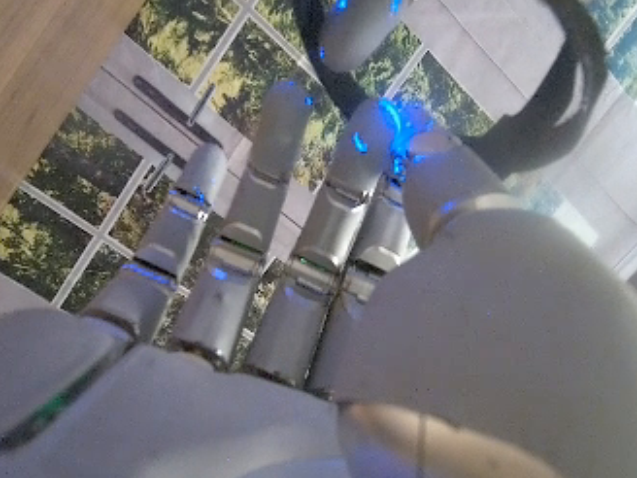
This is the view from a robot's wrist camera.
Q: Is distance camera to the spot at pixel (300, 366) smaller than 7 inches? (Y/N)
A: Y.
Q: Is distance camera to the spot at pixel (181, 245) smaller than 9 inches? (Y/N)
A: Y.
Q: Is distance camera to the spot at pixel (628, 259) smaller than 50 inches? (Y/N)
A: Y.
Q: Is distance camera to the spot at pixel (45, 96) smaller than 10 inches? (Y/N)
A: N.
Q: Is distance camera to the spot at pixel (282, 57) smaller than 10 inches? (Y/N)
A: N.
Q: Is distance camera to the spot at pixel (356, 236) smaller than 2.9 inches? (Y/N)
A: N.
